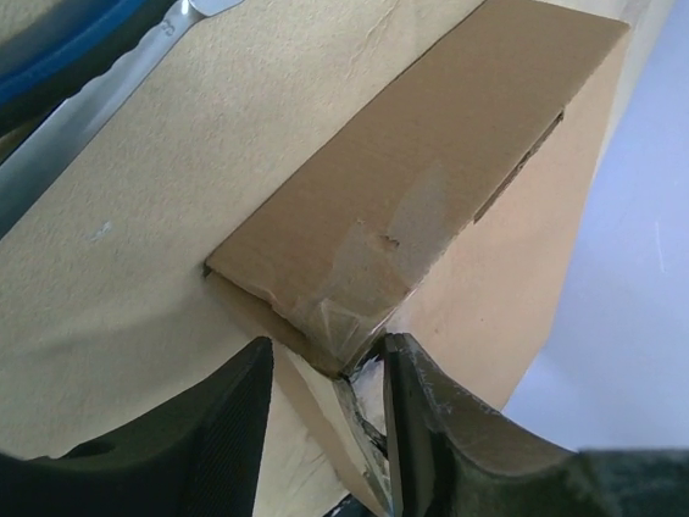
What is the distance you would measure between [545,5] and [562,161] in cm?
7.0

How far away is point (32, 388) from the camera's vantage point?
0.14m

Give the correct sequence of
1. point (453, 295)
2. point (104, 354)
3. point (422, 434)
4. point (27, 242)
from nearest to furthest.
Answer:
1. point (422, 434)
2. point (27, 242)
3. point (104, 354)
4. point (453, 295)

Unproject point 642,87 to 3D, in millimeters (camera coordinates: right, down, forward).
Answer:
(348, -200, 594)

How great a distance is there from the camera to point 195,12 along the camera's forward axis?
12.2cm

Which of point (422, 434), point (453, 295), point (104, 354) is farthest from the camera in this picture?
point (453, 295)

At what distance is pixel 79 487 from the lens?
44 millimetres

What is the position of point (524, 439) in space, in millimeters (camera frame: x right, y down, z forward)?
(27, 27, 77)

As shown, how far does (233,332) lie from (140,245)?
61mm

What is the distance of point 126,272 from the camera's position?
5.80 inches

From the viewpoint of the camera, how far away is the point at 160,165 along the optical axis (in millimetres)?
140

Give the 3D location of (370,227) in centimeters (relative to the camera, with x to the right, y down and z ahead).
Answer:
(0.8, -1.0, 16.2)

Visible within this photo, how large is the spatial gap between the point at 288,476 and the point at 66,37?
0.26 m

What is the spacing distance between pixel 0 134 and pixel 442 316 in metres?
0.13

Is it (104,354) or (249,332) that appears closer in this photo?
(104,354)

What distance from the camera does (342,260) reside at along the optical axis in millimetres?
156

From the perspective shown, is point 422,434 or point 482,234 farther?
point 482,234

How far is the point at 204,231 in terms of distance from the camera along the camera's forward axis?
0.16 meters

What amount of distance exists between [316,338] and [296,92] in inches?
3.09

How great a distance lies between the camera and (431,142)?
180 mm

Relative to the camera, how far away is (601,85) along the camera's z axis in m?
0.21

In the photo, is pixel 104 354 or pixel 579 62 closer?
pixel 104 354

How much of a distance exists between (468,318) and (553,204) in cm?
6.9
